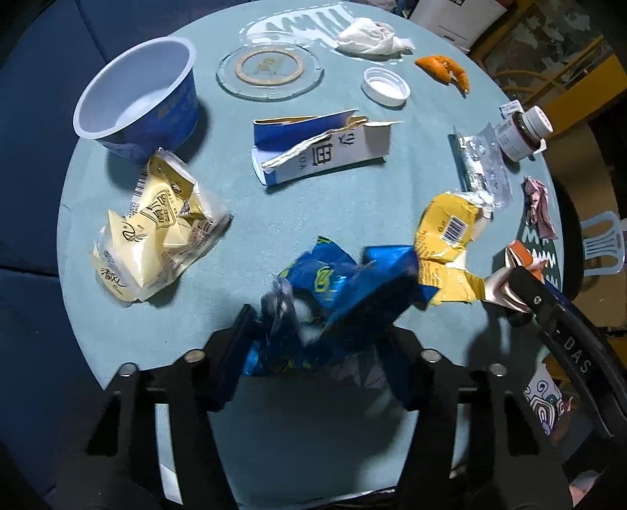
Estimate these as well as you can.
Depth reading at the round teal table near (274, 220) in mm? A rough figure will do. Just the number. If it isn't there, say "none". 135
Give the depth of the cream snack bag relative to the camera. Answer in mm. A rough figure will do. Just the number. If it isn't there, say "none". 102
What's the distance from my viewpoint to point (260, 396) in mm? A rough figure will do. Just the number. 119
